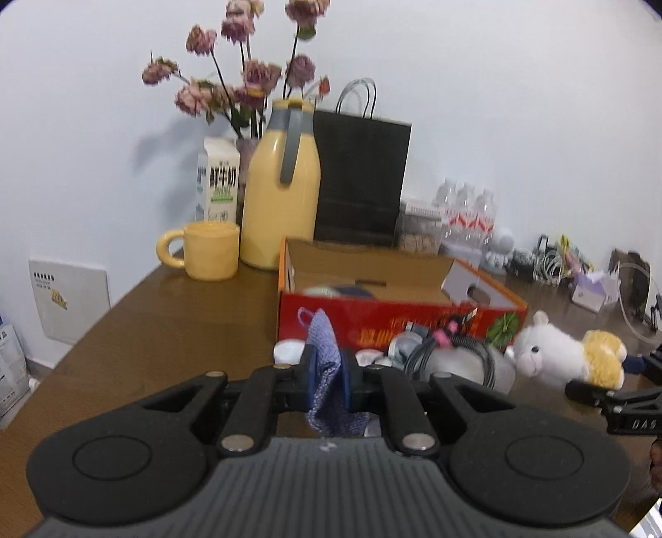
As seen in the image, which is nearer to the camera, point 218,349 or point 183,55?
point 218,349

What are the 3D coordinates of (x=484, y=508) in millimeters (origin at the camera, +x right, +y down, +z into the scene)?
(27, 40, 37)

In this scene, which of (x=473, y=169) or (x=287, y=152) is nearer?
(x=287, y=152)

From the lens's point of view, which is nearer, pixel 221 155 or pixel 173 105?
pixel 221 155

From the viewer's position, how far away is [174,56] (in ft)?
1.96

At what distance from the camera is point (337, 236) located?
696 millimetres

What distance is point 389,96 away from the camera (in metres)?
0.69

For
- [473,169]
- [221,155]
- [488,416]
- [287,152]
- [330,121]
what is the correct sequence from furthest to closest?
[473,169] > [330,121] > [221,155] > [287,152] > [488,416]

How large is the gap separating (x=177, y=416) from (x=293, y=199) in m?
0.49

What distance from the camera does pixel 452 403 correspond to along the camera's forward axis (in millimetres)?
74

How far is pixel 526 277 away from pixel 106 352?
984mm

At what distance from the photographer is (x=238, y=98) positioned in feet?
1.65

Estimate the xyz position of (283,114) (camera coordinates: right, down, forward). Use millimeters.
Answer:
(-79, -282, 484)

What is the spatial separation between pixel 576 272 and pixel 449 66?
75.7cm

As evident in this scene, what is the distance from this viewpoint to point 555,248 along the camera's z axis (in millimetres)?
818

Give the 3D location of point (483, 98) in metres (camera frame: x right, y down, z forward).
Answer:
(0.442, -0.510, 0.696)

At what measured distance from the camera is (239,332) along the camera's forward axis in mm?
350

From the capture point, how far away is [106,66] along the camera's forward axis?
0.57 m

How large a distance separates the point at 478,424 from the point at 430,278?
0.53m

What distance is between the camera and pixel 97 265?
78.2 cm

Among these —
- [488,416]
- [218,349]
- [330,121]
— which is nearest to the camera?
[488,416]

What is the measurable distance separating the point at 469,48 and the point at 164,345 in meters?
0.99

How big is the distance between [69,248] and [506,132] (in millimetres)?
1420
